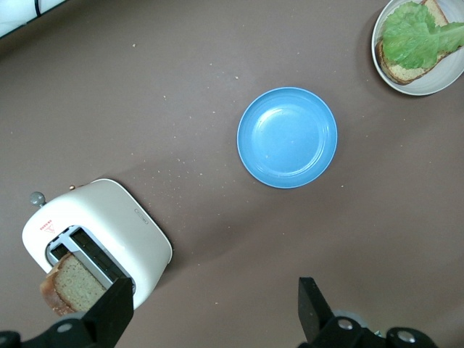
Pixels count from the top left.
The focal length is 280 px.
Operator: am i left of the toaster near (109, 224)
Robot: no
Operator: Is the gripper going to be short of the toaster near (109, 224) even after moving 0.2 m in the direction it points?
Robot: yes
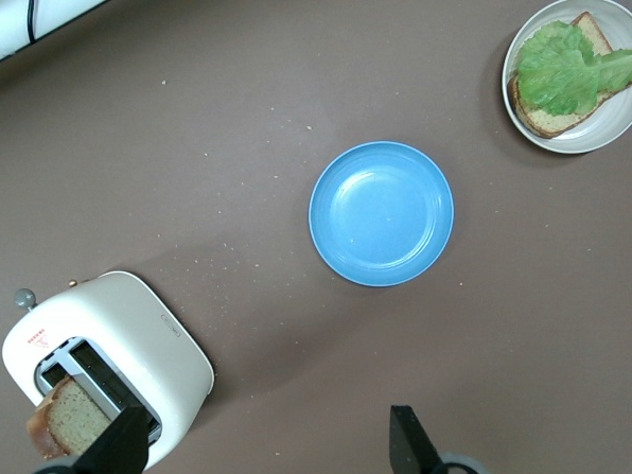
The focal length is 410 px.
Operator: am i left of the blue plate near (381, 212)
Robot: yes
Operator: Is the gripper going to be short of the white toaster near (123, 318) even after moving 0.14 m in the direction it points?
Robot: yes
